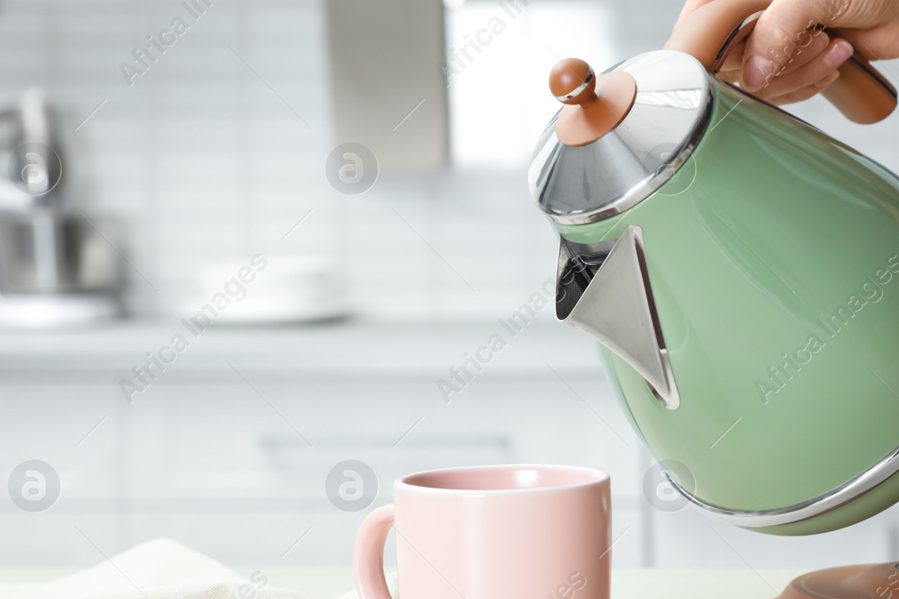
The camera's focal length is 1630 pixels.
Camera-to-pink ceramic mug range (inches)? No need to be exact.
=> 26
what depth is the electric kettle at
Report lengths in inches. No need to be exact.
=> 28
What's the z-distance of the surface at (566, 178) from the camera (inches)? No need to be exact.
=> 28
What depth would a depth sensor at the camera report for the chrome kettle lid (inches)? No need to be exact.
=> 27
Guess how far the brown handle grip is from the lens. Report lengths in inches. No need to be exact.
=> 31
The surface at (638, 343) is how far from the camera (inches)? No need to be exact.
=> 28
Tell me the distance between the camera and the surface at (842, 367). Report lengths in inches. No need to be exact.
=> 28
